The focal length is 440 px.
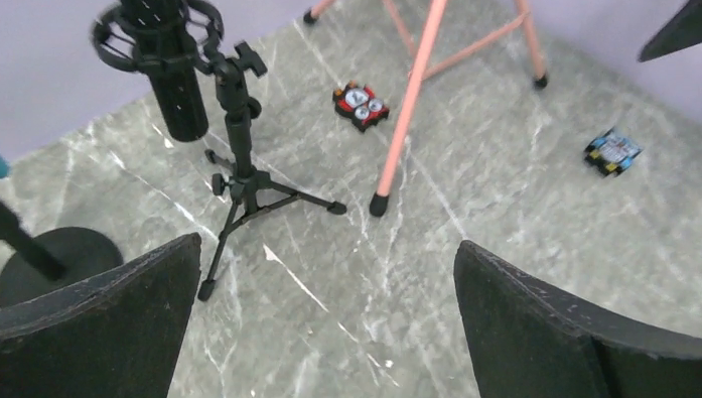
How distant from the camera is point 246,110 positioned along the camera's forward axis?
344 millimetres

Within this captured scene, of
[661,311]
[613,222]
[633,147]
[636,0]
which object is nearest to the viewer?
[661,311]

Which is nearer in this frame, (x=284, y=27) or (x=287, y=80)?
(x=287, y=80)

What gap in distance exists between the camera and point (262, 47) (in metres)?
0.63

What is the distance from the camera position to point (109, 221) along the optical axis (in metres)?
0.46

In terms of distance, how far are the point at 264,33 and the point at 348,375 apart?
498mm

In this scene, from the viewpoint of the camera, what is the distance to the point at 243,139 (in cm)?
36.1

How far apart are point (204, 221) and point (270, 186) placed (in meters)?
0.10

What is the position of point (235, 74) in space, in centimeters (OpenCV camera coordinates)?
(-8.3, -9.0, 30.9)

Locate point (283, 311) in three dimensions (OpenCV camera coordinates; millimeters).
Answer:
(-67, 112, 431)

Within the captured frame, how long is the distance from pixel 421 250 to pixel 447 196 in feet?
0.27

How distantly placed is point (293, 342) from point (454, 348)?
6.22 inches

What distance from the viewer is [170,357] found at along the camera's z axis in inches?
4.88

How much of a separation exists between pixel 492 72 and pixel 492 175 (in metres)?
0.20

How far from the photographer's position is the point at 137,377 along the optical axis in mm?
105

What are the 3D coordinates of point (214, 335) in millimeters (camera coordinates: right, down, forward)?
(-131, 129, 412)

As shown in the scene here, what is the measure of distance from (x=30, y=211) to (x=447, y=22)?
0.64 meters

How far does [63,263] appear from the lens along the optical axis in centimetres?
41.3

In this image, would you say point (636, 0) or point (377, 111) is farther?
point (636, 0)

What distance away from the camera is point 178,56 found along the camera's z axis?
323 millimetres

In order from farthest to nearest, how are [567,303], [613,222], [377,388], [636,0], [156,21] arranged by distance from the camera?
1. [636,0]
2. [613,222]
3. [377,388]
4. [156,21]
5. [567,303]

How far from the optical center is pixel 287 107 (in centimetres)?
57.6

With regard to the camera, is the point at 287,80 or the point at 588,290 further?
the point at 287,80
